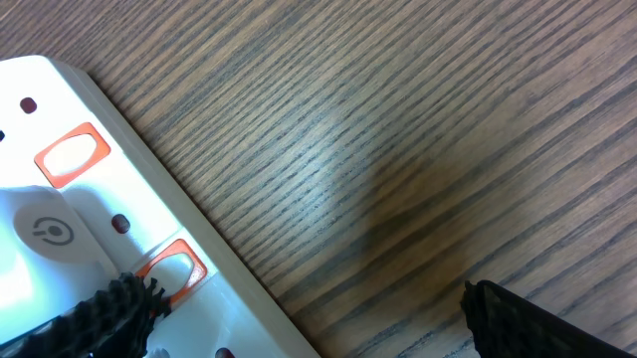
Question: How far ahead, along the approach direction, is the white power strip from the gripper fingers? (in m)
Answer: 0.034 meters

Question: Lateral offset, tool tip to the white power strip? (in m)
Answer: left by 0.085 meters

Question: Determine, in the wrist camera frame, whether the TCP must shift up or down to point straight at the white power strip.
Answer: up

